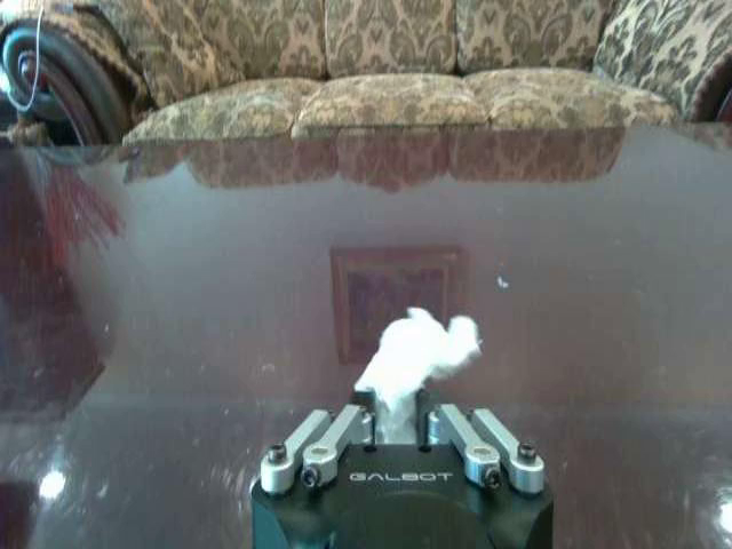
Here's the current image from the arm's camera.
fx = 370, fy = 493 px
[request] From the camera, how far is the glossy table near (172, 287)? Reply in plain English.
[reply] Roughly 36.3 cm from the viewpoint.
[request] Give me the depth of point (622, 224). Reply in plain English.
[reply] Somewhere near 41.6 cm.
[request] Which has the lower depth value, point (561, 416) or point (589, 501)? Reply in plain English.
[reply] Going with point (589, 501).
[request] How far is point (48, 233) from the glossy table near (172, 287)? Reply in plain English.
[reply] Roughly 23.3 cm.
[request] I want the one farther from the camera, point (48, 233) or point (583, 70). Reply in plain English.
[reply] My answer is point (583, 70).
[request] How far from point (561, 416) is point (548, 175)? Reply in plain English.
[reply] That's roughly 35.7 cm.
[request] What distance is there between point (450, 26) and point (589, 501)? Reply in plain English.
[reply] It's about 156.3 cm.
